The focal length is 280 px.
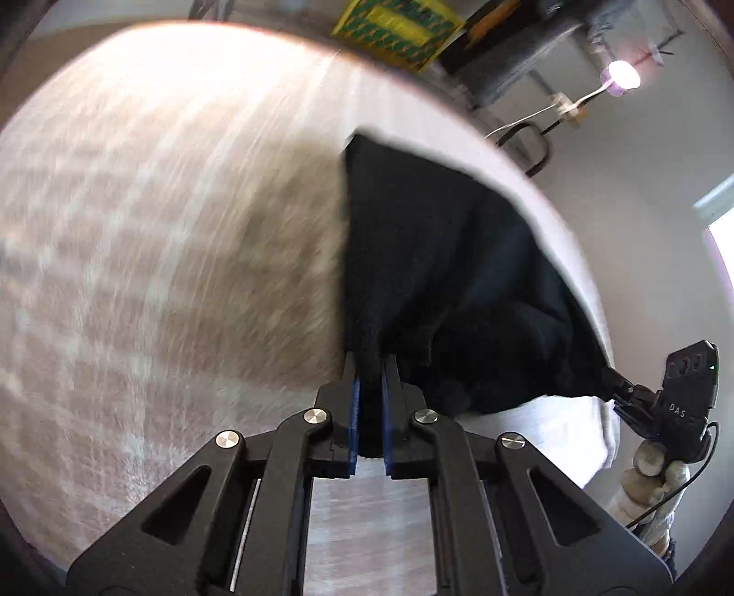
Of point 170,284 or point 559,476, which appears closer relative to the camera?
point 559,476

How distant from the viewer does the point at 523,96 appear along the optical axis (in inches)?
43.95

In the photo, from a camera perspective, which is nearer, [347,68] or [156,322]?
[156,322]

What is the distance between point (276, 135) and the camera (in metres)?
0.219

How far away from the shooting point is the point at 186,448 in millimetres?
107

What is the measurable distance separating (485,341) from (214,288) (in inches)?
6.66

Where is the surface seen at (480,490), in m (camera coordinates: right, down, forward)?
(0.025, 0.043, 0.046)

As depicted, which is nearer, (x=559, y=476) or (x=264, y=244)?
(x=559, y=476)

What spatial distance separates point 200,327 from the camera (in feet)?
0.446

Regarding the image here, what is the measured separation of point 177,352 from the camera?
0.125m

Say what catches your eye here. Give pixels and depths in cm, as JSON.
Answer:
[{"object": "checked bed", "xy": [161, 252], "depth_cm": 13.7}]

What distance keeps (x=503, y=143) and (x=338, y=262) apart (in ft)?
4.911

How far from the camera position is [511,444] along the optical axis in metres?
0.061

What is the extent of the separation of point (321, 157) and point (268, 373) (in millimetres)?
189

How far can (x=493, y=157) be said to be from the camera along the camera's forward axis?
19.52 inches

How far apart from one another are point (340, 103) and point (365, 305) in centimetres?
28.4

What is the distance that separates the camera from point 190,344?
130mm

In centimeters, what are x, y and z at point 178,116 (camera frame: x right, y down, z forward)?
(-17.0, -15.9, 17.4)
